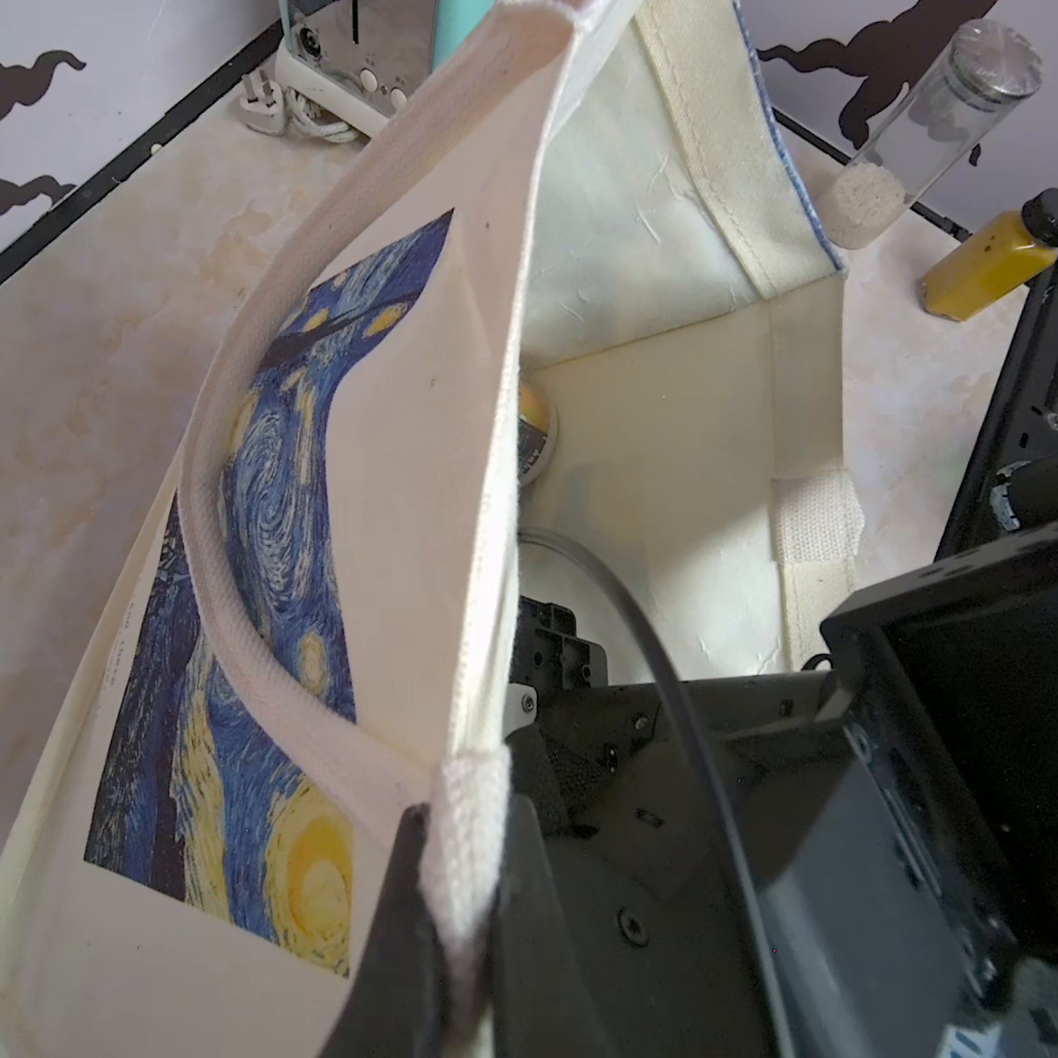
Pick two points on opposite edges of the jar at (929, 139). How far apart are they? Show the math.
Actual size ≈ 6.3 cm
Opposite edges: (897, 105), (952, 164)
Size in pixels = √((952 - 897)² + (164 - 105)²) = 81 px
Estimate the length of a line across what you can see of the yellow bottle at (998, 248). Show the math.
Actual size ≈ 5.4 cm
Opposite edges: (984, 227), (1021, 283)
Size in pixels = √((1021 - 984)² + (283 - 227)²) = 67 px
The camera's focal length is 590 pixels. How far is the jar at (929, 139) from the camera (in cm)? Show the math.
Depth = focal length · actual size / size in pixels = 590 · 6.3 / 81 = 45.9 cm
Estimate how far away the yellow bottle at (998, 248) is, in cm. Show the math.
Depth = focal length · actual size / size in pixels = 590 · 5.4 / 67 = 47.6 cm
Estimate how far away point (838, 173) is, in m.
0.596
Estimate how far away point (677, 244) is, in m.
0.273
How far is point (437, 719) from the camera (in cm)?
9.1
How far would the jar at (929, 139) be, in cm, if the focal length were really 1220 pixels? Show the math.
Depth = focal length · actual size / size in pixels = 1220 · 6.3 / 81 = 94.9 cm
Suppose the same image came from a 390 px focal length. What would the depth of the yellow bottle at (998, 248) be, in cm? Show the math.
Depth = focal length · actual size / size in pixels = 390 · 5.4 / 67 = 31.4 cm
